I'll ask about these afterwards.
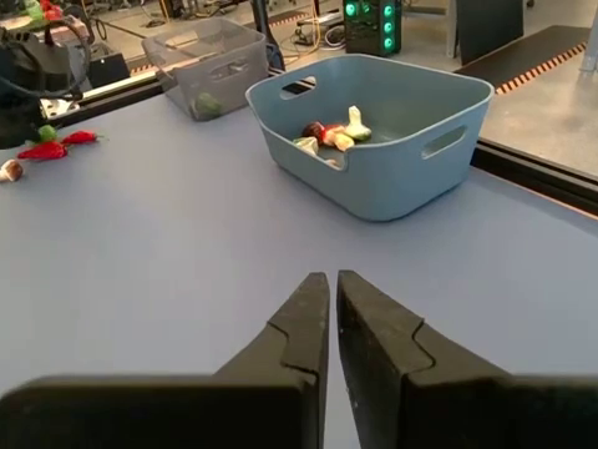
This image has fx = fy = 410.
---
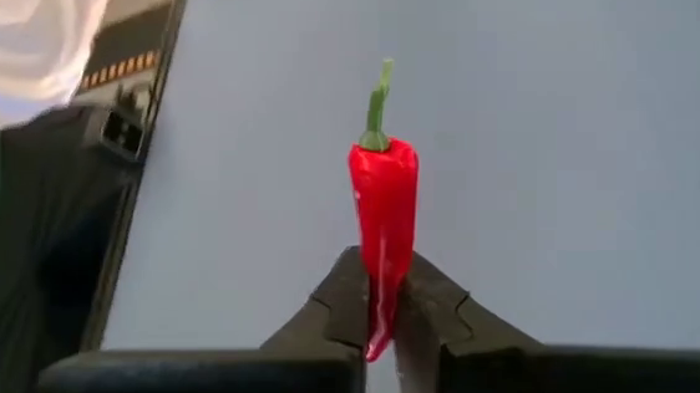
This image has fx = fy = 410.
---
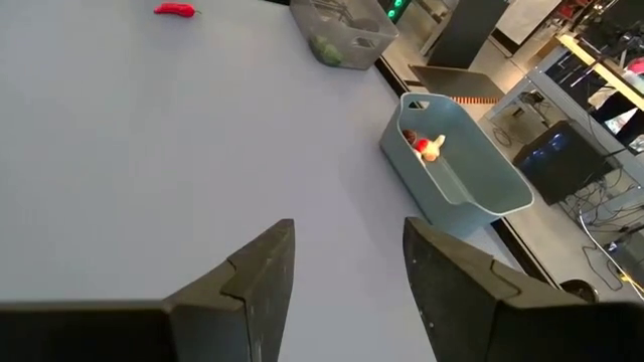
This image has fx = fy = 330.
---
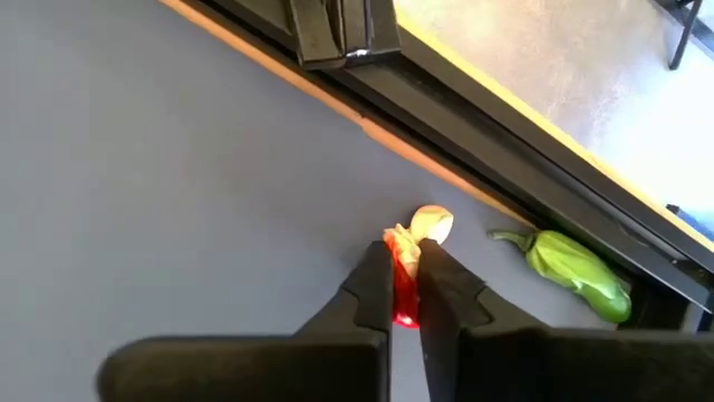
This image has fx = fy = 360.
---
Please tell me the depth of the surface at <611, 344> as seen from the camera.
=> It's about 34 millimetres away.
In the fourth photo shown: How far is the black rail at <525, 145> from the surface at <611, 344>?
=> The distance is about 86 millimetres.
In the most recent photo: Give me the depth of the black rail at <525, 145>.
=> Estimated at 109 millimetres.
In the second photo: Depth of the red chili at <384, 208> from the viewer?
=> Looks like 89 millimetres.
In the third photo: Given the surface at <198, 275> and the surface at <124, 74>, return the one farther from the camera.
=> It would be the surface at <124, 74>.
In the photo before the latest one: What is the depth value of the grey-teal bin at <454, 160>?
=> Maybe 532 millimetres.
